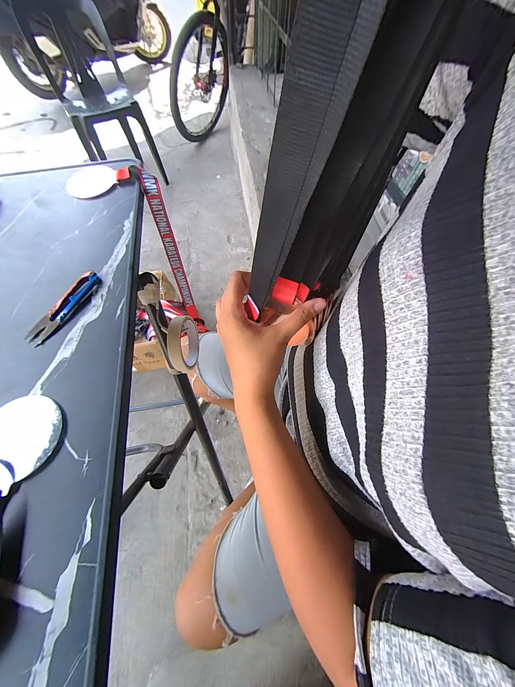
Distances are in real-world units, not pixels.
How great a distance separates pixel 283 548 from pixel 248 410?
116 millimetres

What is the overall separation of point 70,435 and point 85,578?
0.108 meters

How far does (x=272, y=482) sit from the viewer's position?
218 mm

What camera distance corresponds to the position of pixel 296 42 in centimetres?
11.0

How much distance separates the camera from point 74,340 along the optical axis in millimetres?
268

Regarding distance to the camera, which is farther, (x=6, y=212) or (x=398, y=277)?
(x=6, y=212)

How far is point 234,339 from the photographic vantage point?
0.241 m

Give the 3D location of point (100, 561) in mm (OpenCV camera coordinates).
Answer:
(-117, 162, 181)

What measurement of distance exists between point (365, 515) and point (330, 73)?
348 mm

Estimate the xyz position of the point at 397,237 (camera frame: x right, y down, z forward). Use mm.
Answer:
(96, -72, 165)

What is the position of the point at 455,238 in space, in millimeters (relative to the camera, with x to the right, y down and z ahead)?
(112, -59, 137)

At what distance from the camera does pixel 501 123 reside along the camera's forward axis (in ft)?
0.434

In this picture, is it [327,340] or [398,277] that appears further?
[327,340]

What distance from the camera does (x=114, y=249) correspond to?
1.073 ft

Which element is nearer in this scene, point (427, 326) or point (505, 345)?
point (505, 345)

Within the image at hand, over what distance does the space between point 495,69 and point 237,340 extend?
248 mm

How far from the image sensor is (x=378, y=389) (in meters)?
0.168

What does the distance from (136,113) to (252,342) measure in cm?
193.2

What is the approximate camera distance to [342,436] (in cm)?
23.4

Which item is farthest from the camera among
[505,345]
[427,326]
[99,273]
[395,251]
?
[99,273]

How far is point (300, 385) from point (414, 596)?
0.194 meters

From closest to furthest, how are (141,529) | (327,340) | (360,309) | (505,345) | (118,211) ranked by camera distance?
1. (505,345)
2. (360,309)
3. (327,340)
4. (118,211)
5. (141,529)

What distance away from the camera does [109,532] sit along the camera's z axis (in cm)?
19.0
